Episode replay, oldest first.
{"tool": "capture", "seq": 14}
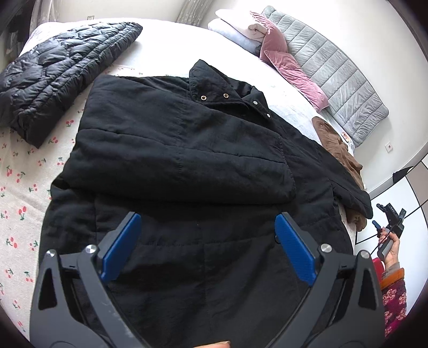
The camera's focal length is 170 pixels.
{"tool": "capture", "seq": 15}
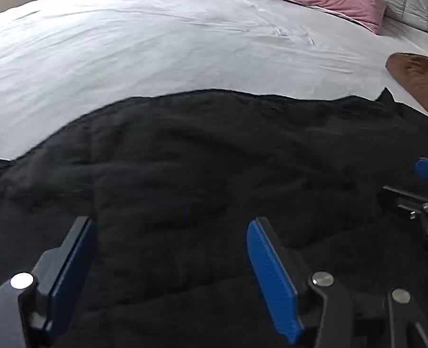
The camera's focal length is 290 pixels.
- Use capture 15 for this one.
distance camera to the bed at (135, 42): 53.3 cm
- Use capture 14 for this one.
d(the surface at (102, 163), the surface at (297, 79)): 142.9 cm
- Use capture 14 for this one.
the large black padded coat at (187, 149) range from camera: 19.5 cm
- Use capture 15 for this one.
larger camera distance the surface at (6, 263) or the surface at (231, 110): the surface at (231, 110)
